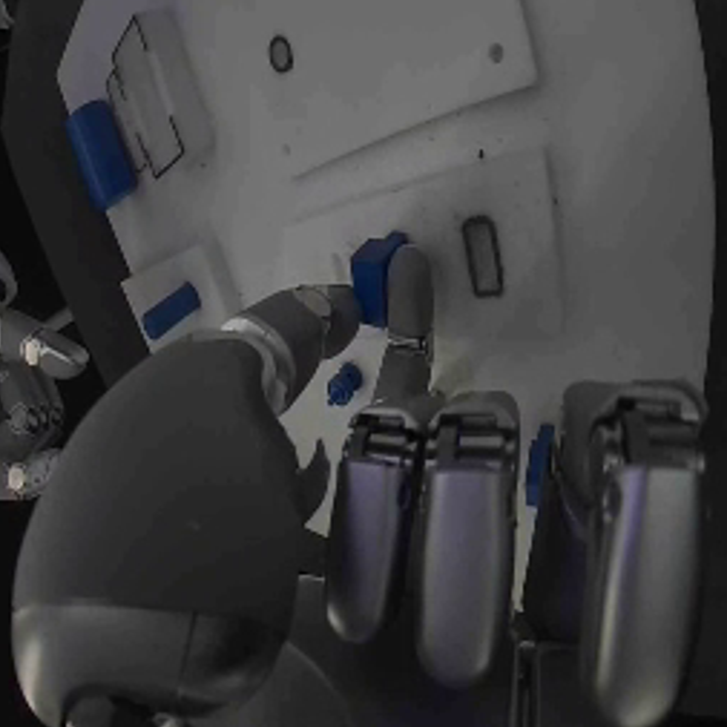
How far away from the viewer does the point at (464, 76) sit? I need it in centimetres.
around 10.7 centimetres
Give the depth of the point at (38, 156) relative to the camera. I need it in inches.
around 13.4 inches
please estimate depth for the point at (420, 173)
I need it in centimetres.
around 13.8 centimetres
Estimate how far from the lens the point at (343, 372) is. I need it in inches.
around 7.9 inches
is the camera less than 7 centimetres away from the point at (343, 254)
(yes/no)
no
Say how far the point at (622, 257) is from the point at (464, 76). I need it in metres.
around 0.069 metres
